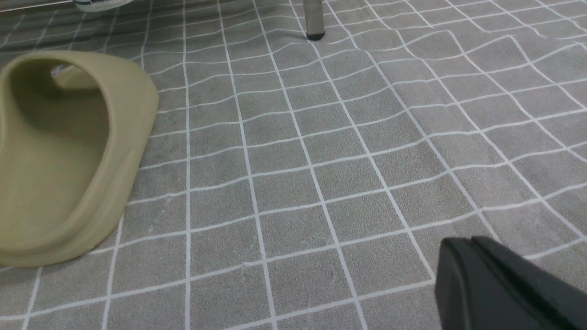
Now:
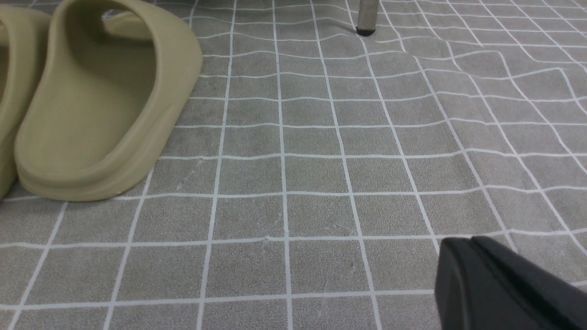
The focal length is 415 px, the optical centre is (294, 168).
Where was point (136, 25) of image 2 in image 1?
[85, 76]
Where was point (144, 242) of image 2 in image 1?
[123, 292]
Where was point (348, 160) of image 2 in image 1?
[316, 169]
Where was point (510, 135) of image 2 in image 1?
[471, 112]
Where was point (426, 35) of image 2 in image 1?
[376, 28]
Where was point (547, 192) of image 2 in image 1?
[515, 163]
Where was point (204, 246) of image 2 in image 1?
[183, 285]
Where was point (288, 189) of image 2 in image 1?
[259, 210]
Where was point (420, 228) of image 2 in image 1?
[395, 223]
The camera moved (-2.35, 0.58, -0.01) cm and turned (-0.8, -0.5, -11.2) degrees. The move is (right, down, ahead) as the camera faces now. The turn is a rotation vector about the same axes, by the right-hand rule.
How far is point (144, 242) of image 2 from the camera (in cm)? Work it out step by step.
Same point in image 1: (123, 292)
Lens distortion: small
Without the rotation = (123, 292) rotated by (0.8, 0.5, 11.2) degrees = (108, 250)
Shift in x = 108 - 144 = -36 px
Pixels from centre = 108 - 294 = -186 px
Depth = (focal length × move right - pixels from centre × move ahead) / shift = (415 × (-2.35) - (-186) × (-0.01)) / (-36) = (-975.25 - 1.86) / (-36) = -977.11 / (-36) = 27.1 cm
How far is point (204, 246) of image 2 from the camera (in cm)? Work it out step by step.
Same point in image 1: (183, 285)
Lens distortion: small
Without the rotation = (183, 285) rotated by (0.8, 0.5, 11.2) degrees = (167, 255)
Shift in x = 167 - 204 = -37 px
Pixels from centre = 167 - 294 = -127 px
Depth = (focal length × move right - pixels from centre × move ahead) / shift = (415 × (-2.35) - (-127) × (-0.01)) / (-37) = (-975.25 - 1.27) / (-37) = -976.52 / (-37) = 26.4 cm
